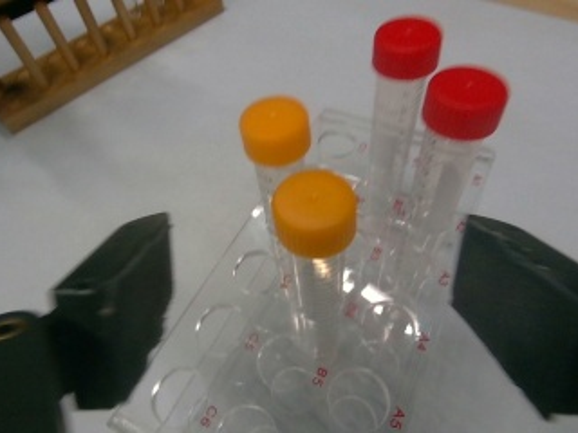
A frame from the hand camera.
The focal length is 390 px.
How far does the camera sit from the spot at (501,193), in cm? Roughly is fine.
24 cm
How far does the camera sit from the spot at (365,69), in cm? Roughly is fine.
33 cm
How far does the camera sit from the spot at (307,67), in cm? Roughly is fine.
34 cm
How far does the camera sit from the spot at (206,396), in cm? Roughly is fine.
12 cm
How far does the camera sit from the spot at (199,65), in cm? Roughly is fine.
35 cm
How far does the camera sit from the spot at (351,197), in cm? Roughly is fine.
9 cm
